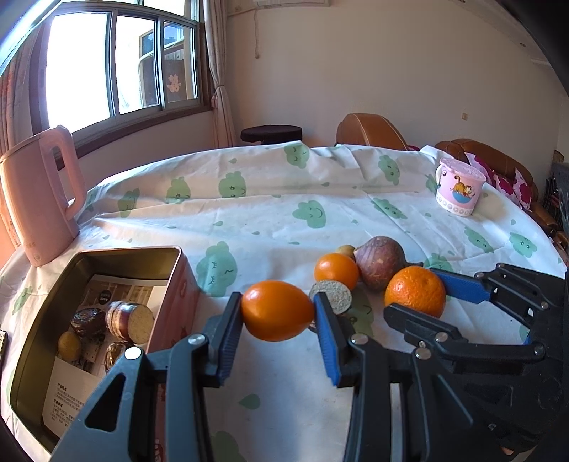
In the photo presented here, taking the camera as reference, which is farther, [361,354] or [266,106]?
[266,106]

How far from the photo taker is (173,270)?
14.5 cm

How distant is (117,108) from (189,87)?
102.1 centimetres

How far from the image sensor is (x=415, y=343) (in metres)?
0.09

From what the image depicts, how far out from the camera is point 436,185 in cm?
36.0

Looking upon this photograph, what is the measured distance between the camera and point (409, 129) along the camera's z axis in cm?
189.4

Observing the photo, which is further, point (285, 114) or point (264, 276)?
point (285, 114)

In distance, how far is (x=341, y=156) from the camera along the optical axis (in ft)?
1.18

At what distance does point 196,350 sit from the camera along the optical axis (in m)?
0.07

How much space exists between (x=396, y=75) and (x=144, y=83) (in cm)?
241.6

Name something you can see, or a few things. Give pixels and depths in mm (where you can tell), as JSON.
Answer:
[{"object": "pink lidded cup", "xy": [458, 192], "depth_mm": 275}, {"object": "open tin box", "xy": [89, 256]}, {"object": "pink kettle", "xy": [38, 195]}]

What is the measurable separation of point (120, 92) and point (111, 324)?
160.1 centimetres

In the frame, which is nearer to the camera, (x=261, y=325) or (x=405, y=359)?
(x=405, y=359)

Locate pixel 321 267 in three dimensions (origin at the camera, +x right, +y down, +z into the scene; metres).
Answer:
(0.036, 0.020, 0.178)

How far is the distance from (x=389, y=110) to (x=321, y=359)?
2.58 meters

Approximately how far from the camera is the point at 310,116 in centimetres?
208.0

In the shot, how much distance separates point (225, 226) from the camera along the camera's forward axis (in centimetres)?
27.2

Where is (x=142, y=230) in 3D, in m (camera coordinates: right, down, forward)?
(-0.190, -0.018, 0.261)
